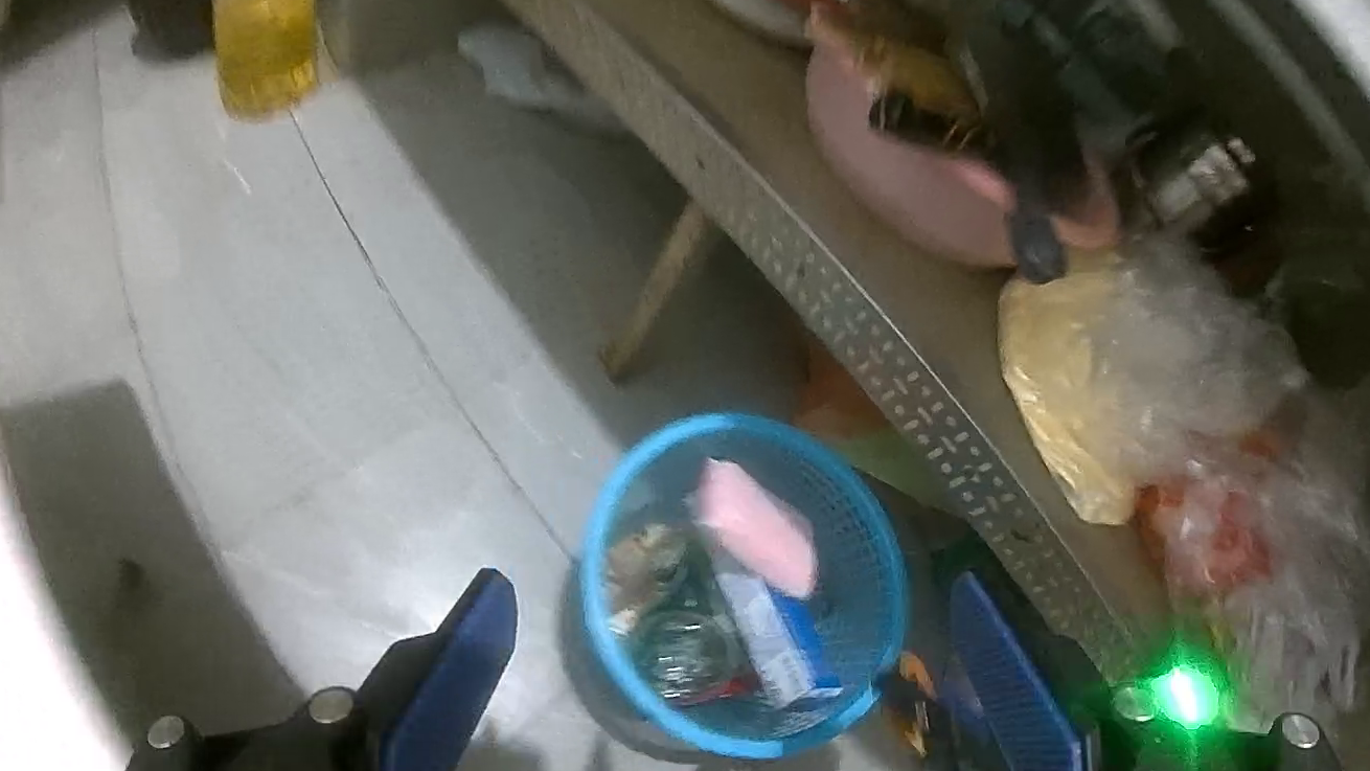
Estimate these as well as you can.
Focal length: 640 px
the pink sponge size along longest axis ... 117mm
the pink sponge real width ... 56mm
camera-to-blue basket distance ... 508mm
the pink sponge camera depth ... 475mm
